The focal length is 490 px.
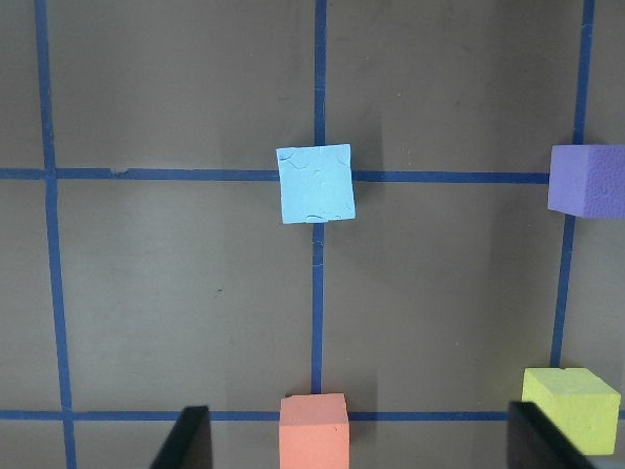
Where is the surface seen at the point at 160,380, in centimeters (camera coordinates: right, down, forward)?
(-14.8, 14.2, 47.8)

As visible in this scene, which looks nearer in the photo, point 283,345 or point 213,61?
point 213,61

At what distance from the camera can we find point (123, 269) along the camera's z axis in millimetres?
460

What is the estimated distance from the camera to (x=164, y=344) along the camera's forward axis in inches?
18.59

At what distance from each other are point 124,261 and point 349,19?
299 mm

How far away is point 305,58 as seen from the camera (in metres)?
0.432

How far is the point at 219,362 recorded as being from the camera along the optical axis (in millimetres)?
475

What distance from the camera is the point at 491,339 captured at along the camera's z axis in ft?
1.550

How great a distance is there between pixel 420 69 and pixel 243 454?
407 mm

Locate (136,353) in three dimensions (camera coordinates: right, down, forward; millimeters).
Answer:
(-170, 115, 473)

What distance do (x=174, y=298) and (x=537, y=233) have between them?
0.347m

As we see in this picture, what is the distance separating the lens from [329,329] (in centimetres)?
47.0

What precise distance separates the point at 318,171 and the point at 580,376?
316mm

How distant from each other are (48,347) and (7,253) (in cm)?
9.6

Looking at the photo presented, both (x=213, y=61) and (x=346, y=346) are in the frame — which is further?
(x=346, y=346)

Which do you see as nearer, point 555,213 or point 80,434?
point 555,213

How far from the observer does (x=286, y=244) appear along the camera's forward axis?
45.8 cm

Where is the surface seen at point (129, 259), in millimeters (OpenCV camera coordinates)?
(-170, 23, 459)

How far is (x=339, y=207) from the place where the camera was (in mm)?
393

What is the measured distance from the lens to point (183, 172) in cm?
44.7

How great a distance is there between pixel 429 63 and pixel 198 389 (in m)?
0.375
